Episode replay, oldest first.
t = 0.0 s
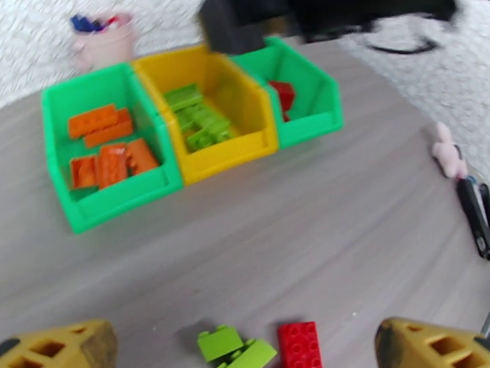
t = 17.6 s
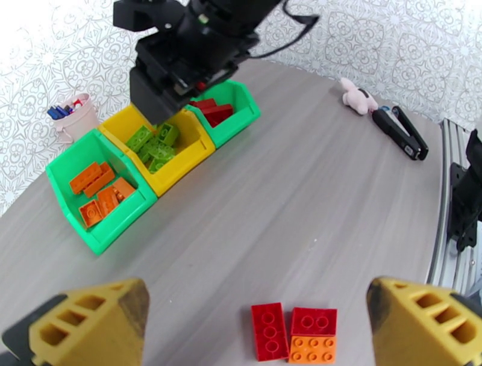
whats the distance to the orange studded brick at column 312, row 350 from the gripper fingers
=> 7.1in
